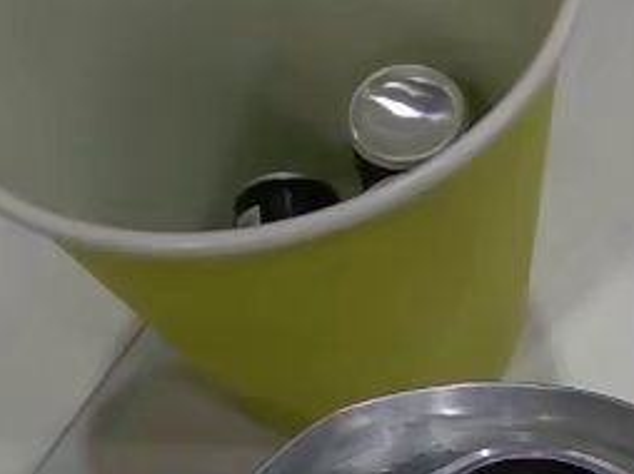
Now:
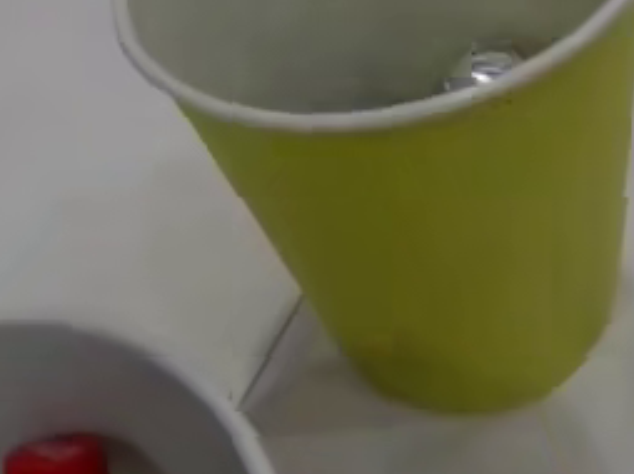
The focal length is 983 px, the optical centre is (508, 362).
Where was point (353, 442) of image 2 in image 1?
[207, 467]
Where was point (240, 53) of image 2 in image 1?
[94, 37]
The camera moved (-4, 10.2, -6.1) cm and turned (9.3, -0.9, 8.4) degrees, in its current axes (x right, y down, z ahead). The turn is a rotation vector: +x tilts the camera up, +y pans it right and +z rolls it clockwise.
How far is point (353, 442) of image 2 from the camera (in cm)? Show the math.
Same point in image 1: (207, 467)
Lens distortion: small
Corrected for the turn = (207, 467) rotated by (-9.3, 0.9, -8.4) degrees = (245, 675)
Parallax in y = 675 - 442 = 233 px
Pixels from centre = 675 - 362 = 313 px
Depth = (focal length * move down - pixels from centre * move ahead) / parallax = (983 * 10.2 - 313 * (-6.1)) / 233 = (10026.6 - (-1909.3)) / 233 = 11935.9 / 233 = 51.2 cm
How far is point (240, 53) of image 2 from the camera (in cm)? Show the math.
Same point in image 1: (94, 37)
Lens distortion: small
Corrected for the turn = (94, 37) rotated by (-9.3, 0.9, -8.4) degrees = (96, 267)
Parallax in y = 267 - 53 = 214 px
Pixels from centre = 267 - 362 = -95 px
Depth = (focal length * move down - pixels from centre * move ahead) / parallax = (983 * 10.2 - (-95) * (-6.1)) / 214 = (10026.6 - 579.5) / 214 = 9447.1 / 214 = 44.1 cm
